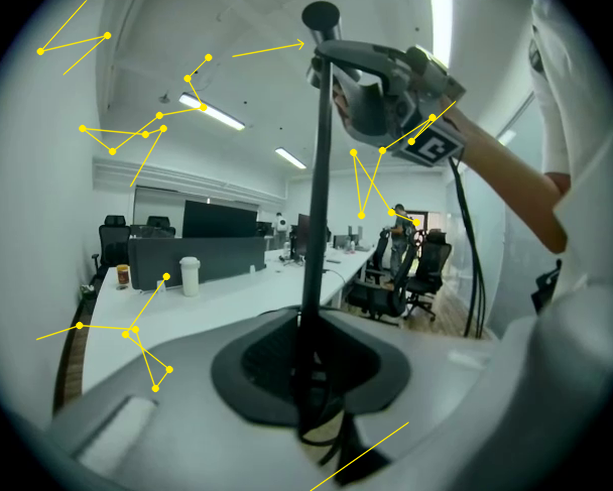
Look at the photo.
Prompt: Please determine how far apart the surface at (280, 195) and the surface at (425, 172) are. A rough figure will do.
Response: ~5.5 metres

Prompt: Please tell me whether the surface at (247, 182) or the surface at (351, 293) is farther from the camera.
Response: It's the surface at (247, 182).

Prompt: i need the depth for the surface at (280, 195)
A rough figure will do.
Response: Estimated at 6.3 metres.

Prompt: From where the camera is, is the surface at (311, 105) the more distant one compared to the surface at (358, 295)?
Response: Yes

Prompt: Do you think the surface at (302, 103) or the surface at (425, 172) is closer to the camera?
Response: Pretty sure it's the surface at (302, 103).

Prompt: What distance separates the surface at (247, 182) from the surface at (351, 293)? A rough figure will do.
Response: Estimated: 4.7 metres.

